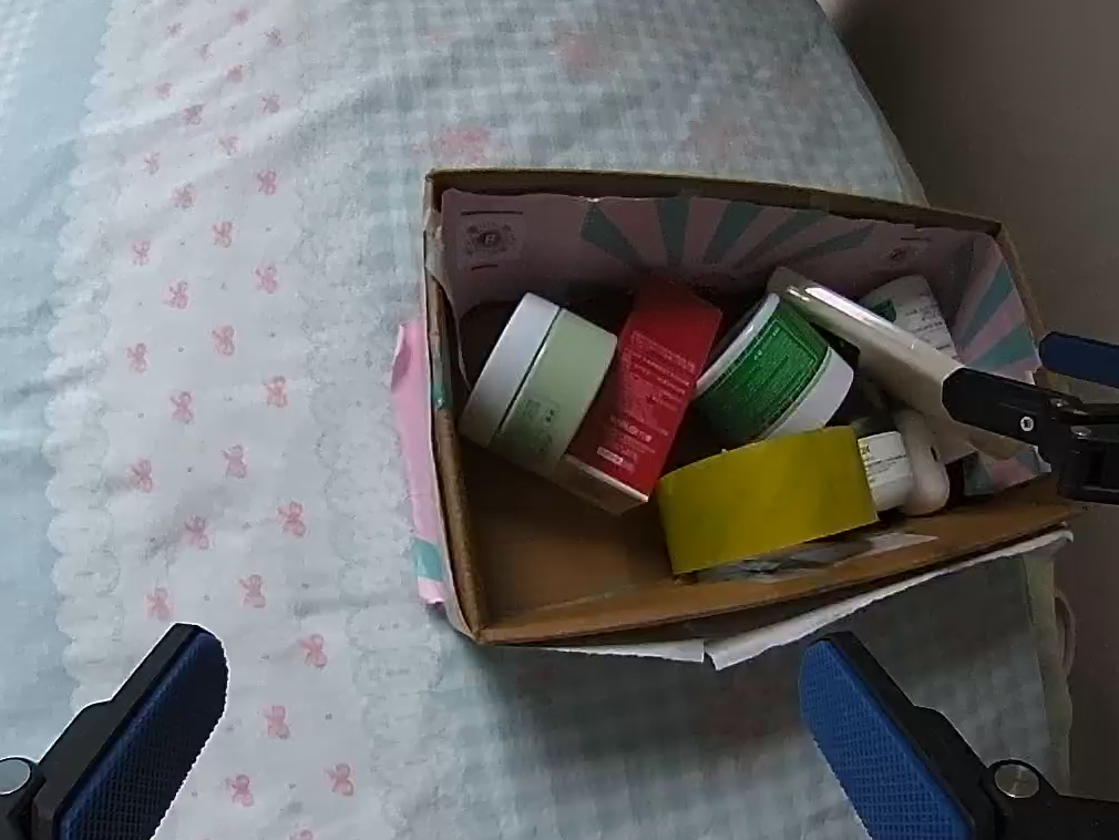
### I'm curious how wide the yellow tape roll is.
Roughly 41 mm.

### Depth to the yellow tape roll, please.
Roughly 242 mm.

